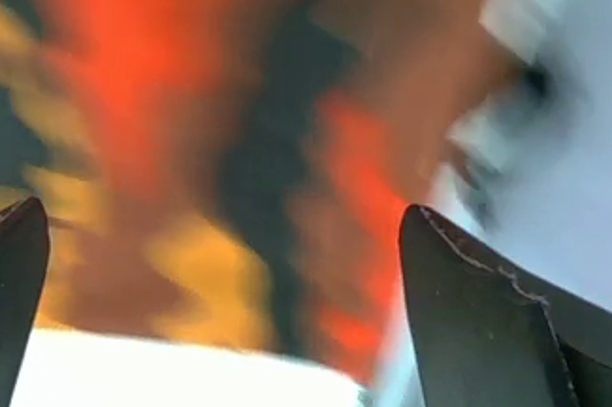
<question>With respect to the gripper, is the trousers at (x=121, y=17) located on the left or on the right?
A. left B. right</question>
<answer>A</answer>
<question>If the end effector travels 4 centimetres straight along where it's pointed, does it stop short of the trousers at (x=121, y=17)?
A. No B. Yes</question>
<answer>B</answer>
